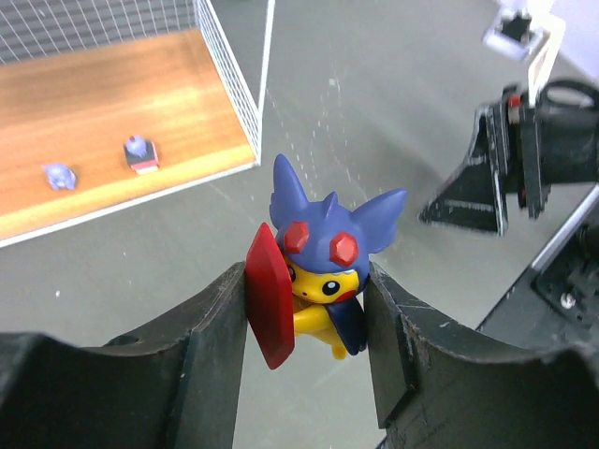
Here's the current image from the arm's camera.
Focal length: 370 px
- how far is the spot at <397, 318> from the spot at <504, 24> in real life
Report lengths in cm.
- 26.1 cm
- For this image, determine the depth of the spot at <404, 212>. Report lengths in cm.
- 40.3 cm
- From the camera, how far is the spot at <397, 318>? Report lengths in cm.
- 9.0 cm
